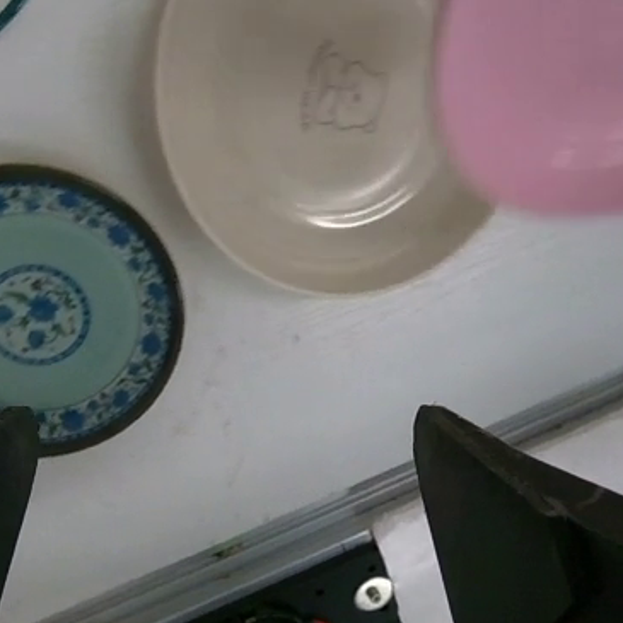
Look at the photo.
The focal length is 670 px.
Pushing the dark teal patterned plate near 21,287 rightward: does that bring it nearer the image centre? Yes
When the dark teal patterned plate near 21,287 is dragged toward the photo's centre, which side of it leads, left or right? Right
